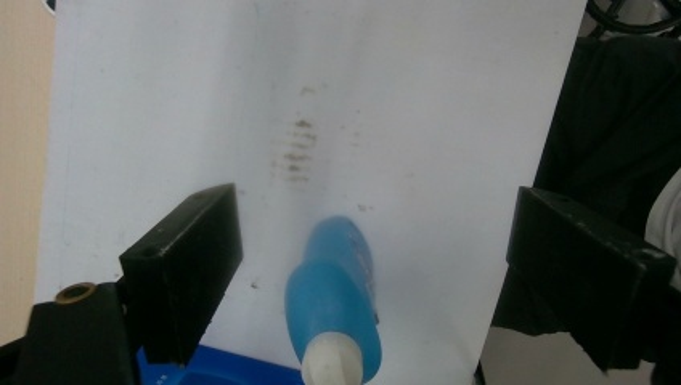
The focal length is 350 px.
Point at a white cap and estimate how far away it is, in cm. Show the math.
Location: (331, 358)
Edge pixels: (304, 358), (360, 358)
Apparent size = 360 - 304 = 56 px
Physical size ≈ 3.0 cm
Depth = focal length · physical size / apparent size = 350 · 3.0 / 56 = 18.8 cm
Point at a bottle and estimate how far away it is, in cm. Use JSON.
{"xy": [331, 318], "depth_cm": 20.0}
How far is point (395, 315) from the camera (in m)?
0.374
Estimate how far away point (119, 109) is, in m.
0.357
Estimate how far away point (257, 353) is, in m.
0.388
